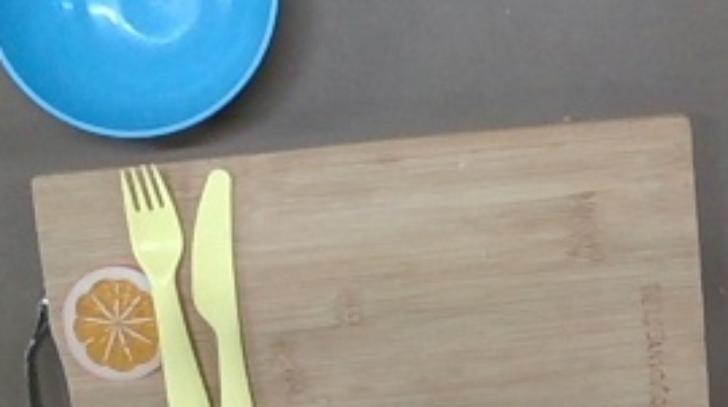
width across the orange at pixel x=106, y=319: 4.5 centimeters
the orange at pixel x=106, y=319 depth estimate: 52.2 centimeters
